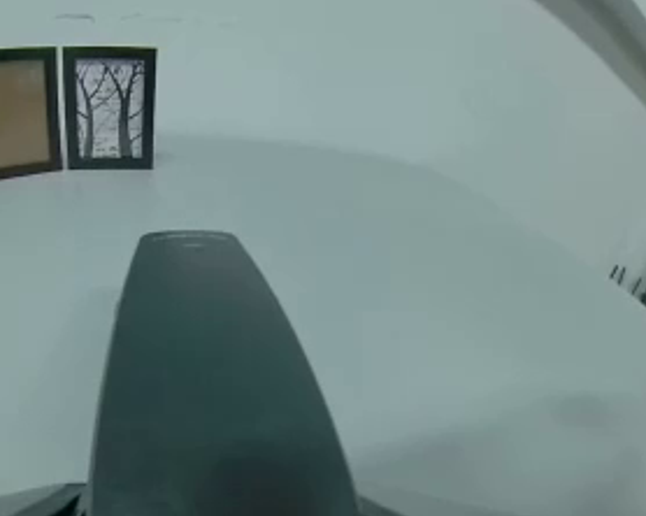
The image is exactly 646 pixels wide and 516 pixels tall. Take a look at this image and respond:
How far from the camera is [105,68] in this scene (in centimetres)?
33.5

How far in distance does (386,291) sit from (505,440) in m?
0.132

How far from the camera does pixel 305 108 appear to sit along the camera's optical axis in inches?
29.59

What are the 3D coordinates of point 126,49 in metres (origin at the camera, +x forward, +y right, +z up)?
(0.338, -0.202, 0.249)

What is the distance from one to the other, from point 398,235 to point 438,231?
8.8cm

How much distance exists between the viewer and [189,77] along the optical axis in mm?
623

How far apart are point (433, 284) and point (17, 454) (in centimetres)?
31.0

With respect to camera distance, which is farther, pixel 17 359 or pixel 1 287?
pixel 1 287

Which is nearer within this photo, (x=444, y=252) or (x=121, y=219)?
(x=121, y=219)

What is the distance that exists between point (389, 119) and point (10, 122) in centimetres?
76.2

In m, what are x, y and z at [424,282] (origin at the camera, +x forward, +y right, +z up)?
(0.309, 0.086, -0.019)

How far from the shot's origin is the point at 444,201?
64.7 centimetres

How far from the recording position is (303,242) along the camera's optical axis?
310 mm

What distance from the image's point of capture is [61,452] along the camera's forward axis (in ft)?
0.278

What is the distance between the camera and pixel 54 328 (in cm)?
13.4

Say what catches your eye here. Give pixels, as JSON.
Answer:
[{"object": "telephone", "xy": [217, 435]}]

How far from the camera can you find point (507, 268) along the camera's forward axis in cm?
42.2
